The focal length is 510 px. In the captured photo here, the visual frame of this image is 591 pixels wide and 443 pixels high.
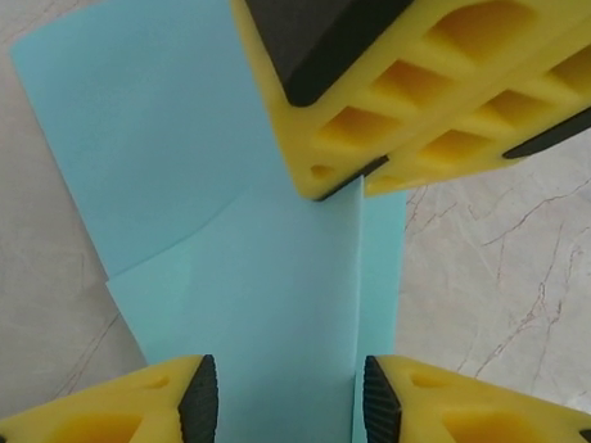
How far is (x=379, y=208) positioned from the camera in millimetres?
141

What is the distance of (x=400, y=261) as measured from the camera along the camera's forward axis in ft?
0.46

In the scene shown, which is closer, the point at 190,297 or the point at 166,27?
the point at 190,297

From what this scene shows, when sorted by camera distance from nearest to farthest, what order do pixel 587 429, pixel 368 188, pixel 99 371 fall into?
1. pixel 587 429
2. pixel 368 188
3. pixel 99 371

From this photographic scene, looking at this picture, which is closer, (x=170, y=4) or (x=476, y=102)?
(x=476, y=102)

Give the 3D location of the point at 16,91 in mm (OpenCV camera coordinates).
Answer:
(-87, -41, 152)

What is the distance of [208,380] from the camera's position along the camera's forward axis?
87 millimetres

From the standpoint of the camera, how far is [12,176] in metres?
0.14

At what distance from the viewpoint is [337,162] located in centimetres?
8.3

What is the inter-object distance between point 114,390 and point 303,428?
0.05 m

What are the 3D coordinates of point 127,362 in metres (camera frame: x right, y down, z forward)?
(-0.040, 0.034, 0.122)

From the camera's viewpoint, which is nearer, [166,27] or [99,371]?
[99,371]

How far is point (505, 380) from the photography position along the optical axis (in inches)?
5.10

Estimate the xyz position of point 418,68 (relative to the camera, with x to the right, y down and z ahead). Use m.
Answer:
(0.017, -0.021, 0.067)

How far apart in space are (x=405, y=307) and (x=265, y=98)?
0.275 feet

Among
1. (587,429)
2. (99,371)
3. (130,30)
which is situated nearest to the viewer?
(587,429)

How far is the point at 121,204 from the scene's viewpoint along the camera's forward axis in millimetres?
139

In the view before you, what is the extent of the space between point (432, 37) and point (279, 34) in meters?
0.02

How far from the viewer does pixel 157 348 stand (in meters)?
0.12

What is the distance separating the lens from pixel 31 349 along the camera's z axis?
12.1cm

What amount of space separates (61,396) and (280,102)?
0.09 metres
